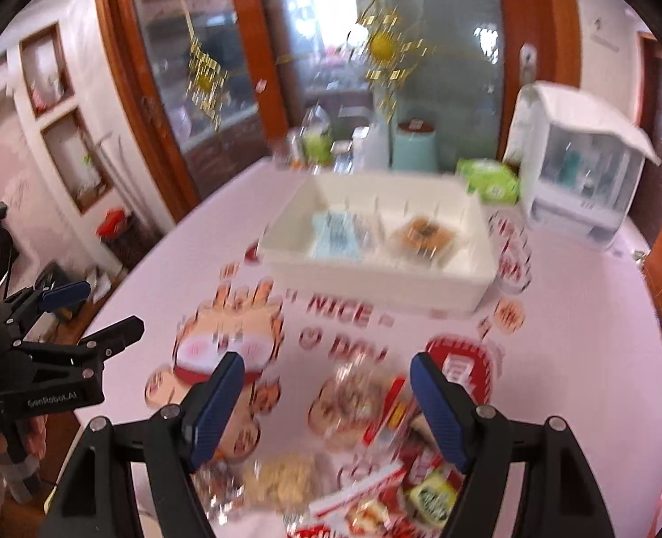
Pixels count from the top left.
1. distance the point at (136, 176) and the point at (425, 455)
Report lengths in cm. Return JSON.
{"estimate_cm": 176.7}
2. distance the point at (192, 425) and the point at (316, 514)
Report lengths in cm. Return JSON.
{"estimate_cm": 21.8}
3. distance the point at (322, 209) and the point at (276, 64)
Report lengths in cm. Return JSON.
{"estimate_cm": 48.7}
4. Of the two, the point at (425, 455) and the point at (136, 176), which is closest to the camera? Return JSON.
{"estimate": "point at (425, 455)"}
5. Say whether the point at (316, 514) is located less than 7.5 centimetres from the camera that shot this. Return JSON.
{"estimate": false}
